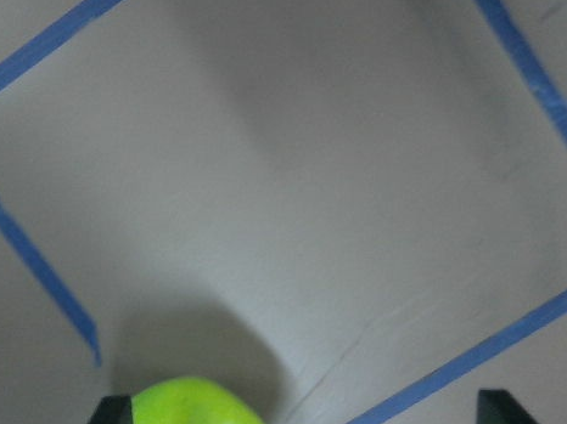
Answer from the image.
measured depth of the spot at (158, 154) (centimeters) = 25.8
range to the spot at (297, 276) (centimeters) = 26.9
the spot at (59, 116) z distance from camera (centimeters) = 25.4
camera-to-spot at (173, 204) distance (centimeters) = 26.2
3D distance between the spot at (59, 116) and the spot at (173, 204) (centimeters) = 6.6
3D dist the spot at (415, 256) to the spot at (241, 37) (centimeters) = 12.8
